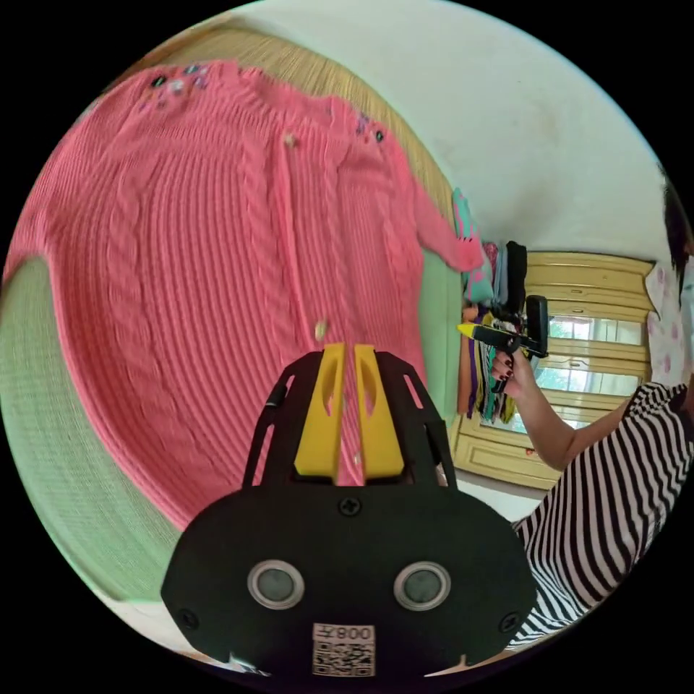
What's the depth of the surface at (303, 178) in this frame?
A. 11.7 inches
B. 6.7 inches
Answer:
B
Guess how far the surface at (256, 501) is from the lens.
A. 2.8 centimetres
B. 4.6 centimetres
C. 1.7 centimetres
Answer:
B
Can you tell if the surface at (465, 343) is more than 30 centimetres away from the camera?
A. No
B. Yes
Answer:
B
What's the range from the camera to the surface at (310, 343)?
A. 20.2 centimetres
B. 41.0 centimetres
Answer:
A
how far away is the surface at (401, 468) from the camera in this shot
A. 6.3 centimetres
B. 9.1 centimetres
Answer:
A
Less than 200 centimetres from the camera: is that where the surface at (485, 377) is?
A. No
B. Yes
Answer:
B
